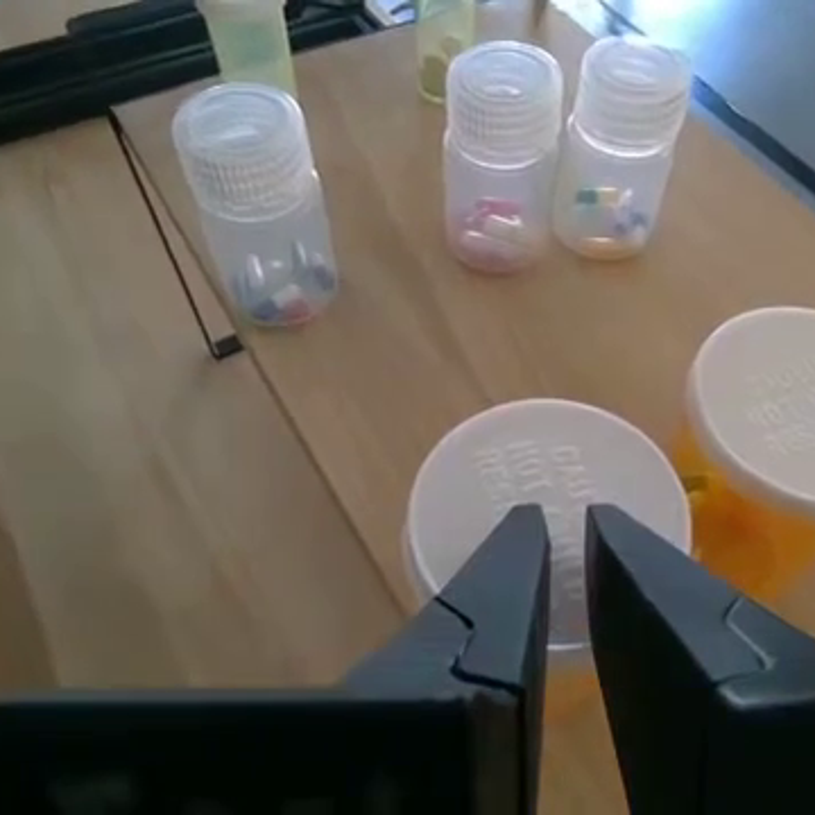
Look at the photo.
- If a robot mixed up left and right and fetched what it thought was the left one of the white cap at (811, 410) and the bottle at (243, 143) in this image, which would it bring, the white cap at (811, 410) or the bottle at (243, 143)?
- the white cap
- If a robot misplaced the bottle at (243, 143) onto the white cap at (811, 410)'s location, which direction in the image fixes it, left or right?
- left
